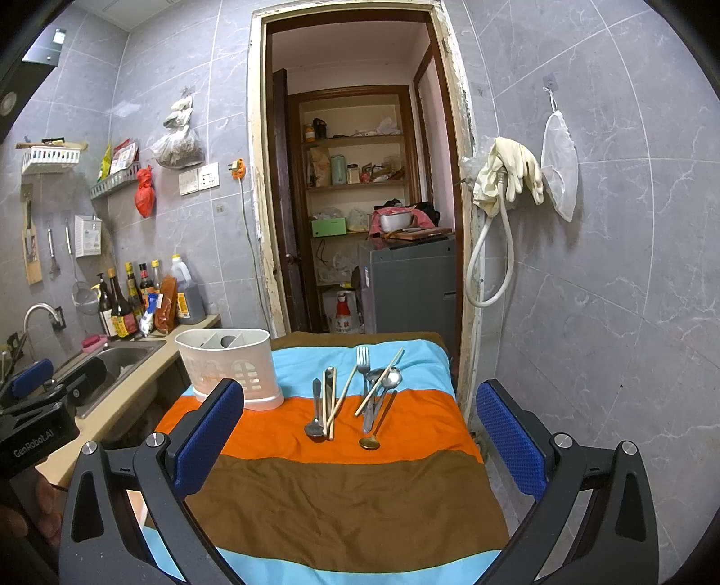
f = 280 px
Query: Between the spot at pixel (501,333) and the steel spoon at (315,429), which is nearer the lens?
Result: the steel spoon at (315,429)
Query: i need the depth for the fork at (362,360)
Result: 55.2 cm
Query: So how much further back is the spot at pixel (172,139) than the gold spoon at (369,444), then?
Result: 31.4 cm
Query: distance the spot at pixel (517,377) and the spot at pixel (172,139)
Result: 146.0 cm
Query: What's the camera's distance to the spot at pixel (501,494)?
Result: 73.2 cm
